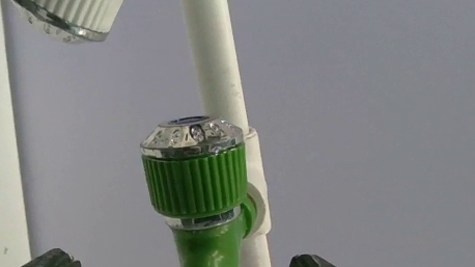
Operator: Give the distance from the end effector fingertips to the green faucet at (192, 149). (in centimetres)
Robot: 3.4 cm
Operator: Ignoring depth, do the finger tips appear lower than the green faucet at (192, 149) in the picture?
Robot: yes
